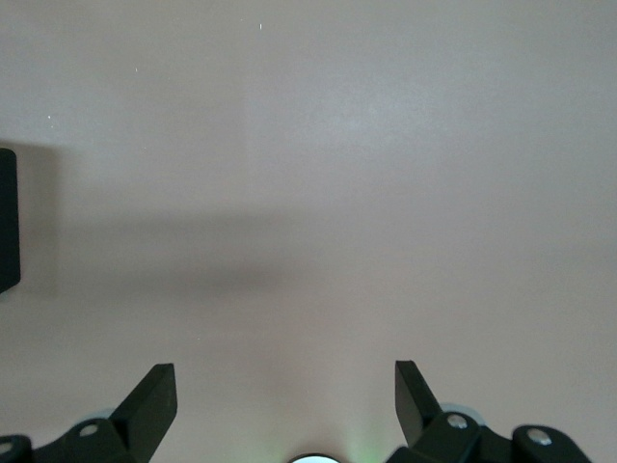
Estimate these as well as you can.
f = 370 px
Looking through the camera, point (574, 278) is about 62.4 cm away.
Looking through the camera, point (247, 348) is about 64.3 cm away.
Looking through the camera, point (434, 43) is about 55.5 cm away.
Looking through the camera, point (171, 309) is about 62.9 cm away.
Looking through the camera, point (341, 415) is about 66.9 cm away.
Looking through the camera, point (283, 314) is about 63.3 cm away.
